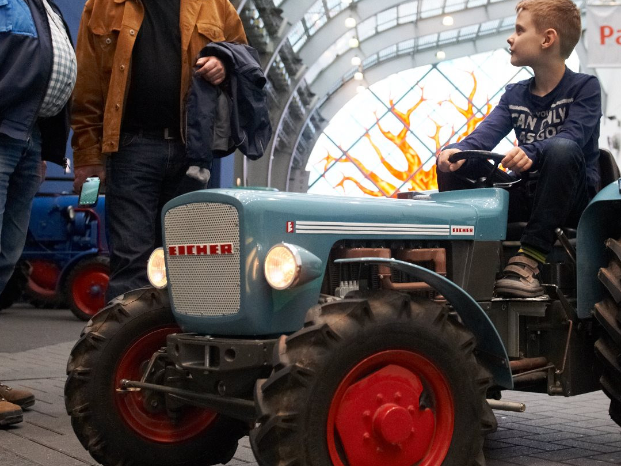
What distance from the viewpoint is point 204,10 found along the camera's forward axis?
3.30 metres

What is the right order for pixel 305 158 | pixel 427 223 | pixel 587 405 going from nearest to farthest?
pixel 427 223 → pixel 587 405 → pixel 305 158

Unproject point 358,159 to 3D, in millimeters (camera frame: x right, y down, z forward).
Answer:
(1910, -2909, 36230)

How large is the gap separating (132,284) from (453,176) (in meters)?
1.15

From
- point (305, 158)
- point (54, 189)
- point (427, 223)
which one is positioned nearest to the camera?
point (427, 223)

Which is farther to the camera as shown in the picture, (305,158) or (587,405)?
(305,158)

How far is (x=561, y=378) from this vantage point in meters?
2.94

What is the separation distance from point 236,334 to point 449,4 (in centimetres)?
2973

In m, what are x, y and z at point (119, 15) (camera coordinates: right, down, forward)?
(-0.67, -0.77, 3.24)

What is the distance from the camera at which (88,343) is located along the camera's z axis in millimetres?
2571

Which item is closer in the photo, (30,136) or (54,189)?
(30,136)

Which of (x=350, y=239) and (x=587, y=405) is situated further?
(x=587, y=405)

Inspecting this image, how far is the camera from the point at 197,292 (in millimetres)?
2401

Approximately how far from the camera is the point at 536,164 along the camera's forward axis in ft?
9.89

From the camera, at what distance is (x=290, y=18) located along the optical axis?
905 inches

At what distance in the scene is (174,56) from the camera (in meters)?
3.24

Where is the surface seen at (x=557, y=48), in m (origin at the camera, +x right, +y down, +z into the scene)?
(0.90, -0.67, 3.29)

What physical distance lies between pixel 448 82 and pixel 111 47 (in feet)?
111

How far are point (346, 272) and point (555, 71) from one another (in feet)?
4.28

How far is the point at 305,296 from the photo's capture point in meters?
2.27

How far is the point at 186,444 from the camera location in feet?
8.70

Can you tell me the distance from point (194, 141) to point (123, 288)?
546 mm

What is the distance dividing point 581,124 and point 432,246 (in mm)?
830
